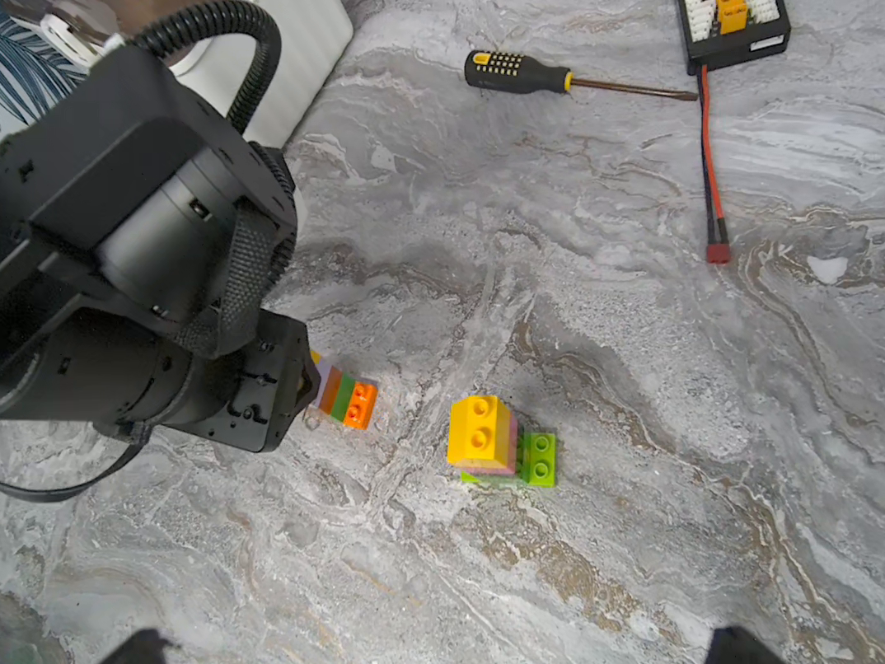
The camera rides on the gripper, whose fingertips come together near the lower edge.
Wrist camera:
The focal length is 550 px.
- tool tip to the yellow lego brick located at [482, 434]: 8 inches
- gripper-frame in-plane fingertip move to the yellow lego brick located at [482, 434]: right: 1 inch, down: 3 inches
